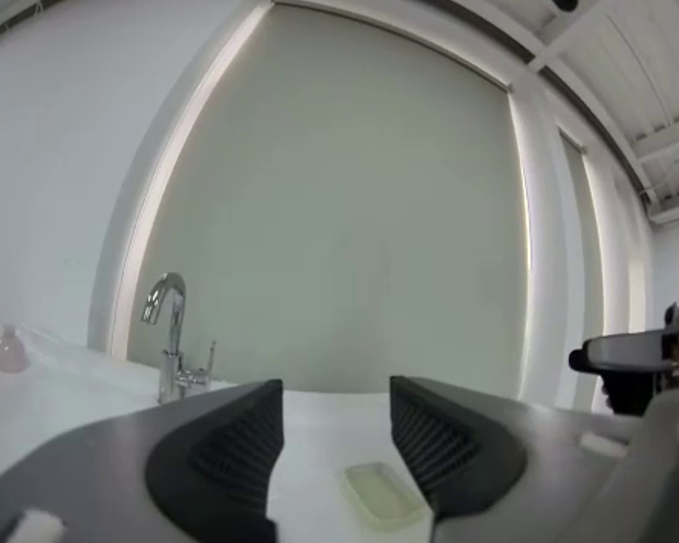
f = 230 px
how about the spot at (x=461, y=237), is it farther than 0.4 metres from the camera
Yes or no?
yes
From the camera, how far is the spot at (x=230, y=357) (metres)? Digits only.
0.554
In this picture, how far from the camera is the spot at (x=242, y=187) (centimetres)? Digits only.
62.1
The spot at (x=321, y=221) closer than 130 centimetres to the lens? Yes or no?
yes
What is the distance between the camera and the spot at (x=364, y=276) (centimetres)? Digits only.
68.0
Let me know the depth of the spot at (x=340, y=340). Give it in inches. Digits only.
25.0
